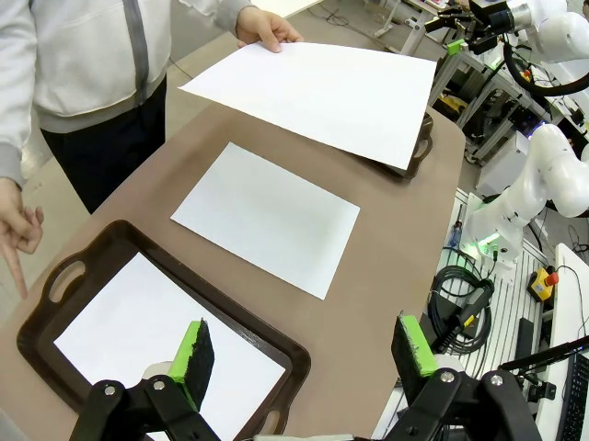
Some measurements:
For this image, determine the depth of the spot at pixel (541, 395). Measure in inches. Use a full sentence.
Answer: The distance from the camera to the spot at pixel (541, 395) is 26.7 inches.
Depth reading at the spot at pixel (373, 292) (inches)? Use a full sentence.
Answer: Relative to the camera, the spot at pixel (373, 292) sits at a depth of 23.1 inches.
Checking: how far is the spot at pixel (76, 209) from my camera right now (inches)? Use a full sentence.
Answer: Relative to the camera, the spot at pixel (76, 209) sits at a depth of 56.7 inches.
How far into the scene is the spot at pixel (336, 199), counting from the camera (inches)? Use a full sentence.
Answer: The spot at pixel (336, 199) appears at a camera distance of 26.0 inches.
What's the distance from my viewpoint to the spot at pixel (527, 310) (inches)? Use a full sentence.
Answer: The spot at pixel (527, 310) appears at a camera distance of 34.6 inches.
